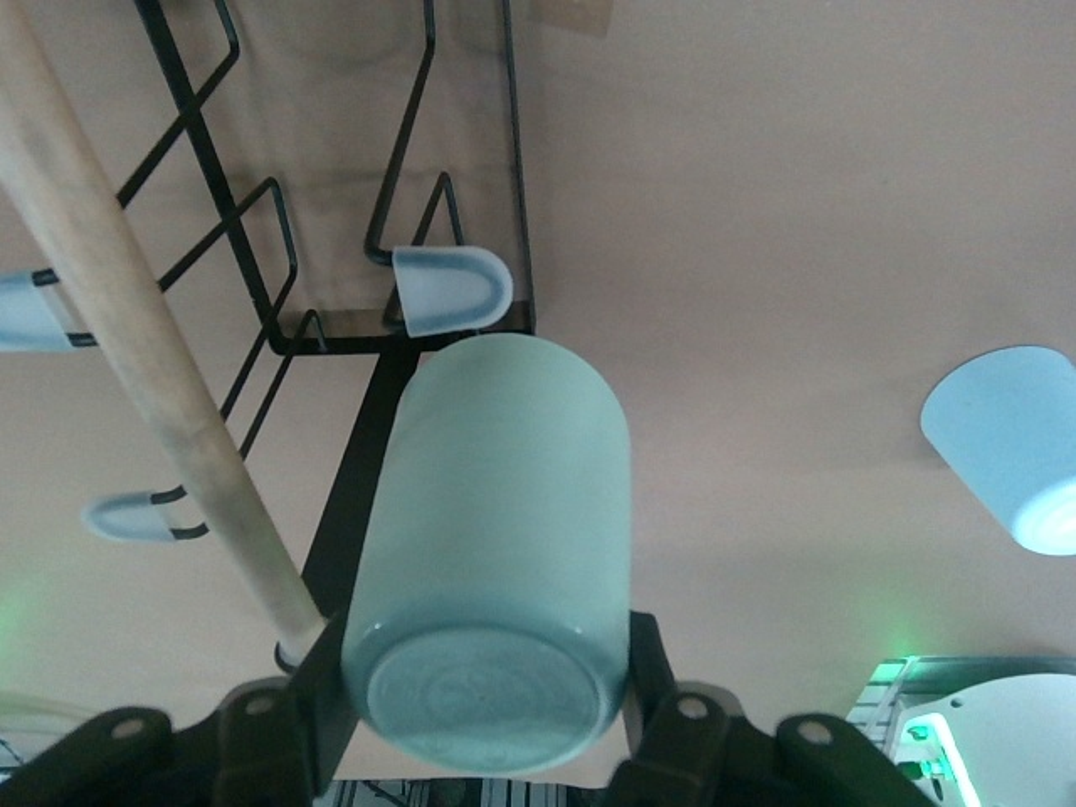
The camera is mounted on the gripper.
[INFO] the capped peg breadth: 2.4cm
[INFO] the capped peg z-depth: 13.9cm
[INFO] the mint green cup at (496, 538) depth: 12.8cm
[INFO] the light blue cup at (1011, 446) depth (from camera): 30.1cm
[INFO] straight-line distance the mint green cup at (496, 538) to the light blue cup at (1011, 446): 28.7cm
